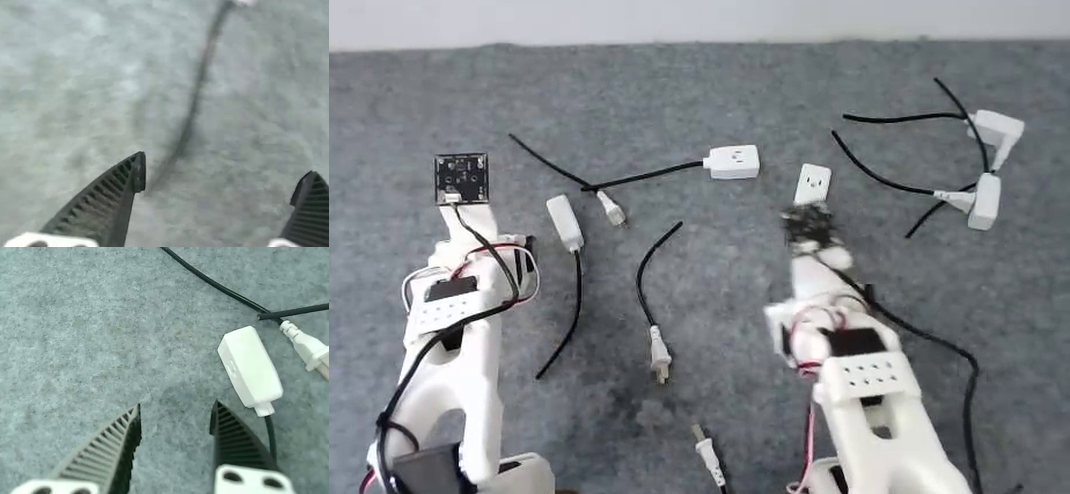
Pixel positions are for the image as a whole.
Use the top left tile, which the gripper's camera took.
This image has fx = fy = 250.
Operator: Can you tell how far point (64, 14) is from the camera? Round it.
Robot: Looks like 16 centimetres.
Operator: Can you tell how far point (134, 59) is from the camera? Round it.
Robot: Looks like 16 centimetres.
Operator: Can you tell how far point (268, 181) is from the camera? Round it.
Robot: Looks like 16 centimetres.
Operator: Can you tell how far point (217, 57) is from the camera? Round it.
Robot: Looks like 16 centimetres.
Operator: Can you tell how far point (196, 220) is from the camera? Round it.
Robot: Looks like 15 centimetres.
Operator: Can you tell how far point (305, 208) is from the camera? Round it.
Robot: Looks like 9 centimetres.
